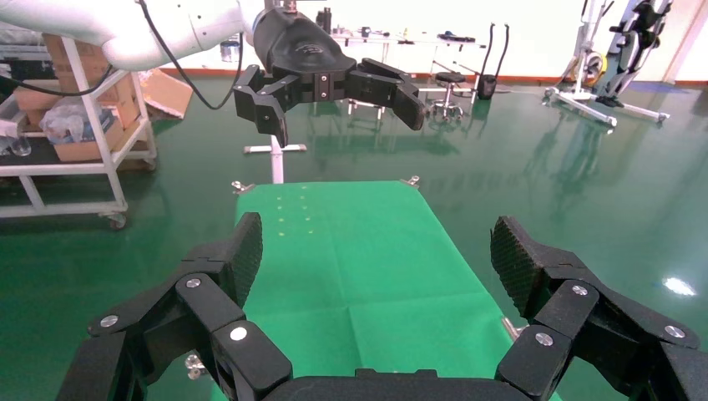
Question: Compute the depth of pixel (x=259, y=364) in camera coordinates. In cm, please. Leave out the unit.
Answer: 7.5

